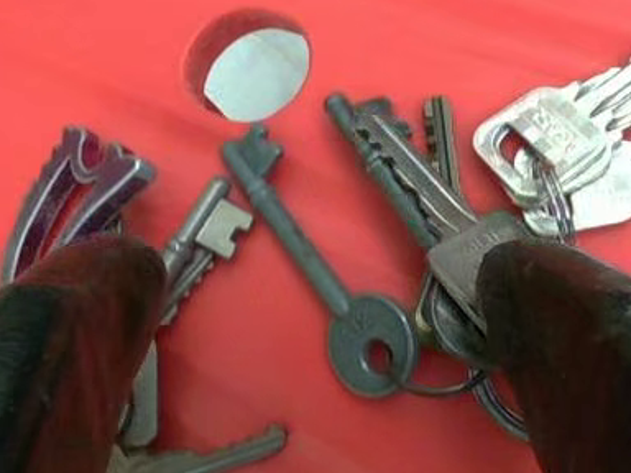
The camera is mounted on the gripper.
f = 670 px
Estimate depth: the spot at pixel (613, 388). Measure in cm.

6.8 cm

Find the distance between the spot at pixel (184, 45) and the camera. Measure in cm.

16.1 cm

Tell me how far into the scene the spot at pixel (431, 61) sits, measured from the camera. Measure in cm.

13.4 cm

Find the distance between the spot at pixel (158, 50) and the camera. Measure in cm.

16.3 cm

Can you tell me which is farther away, the spot at pixel (582, 390) or the spot at pixel (128, 145)?

the spot at pixel (128, 145)

